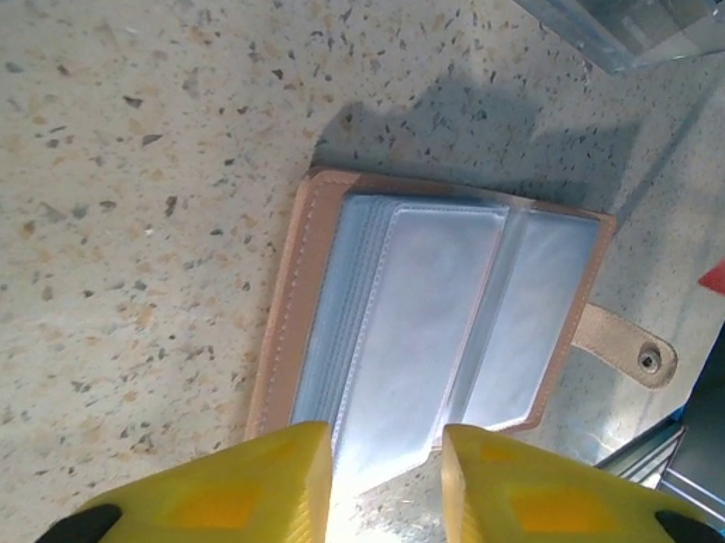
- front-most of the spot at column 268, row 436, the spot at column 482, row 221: spot at column 268, row 436
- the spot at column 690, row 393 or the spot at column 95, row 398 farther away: spot at column 690, row 393
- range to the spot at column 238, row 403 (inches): 6
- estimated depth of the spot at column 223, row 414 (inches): 6
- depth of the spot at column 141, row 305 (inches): 5
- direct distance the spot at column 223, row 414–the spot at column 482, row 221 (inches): 4
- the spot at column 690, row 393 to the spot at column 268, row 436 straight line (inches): 27
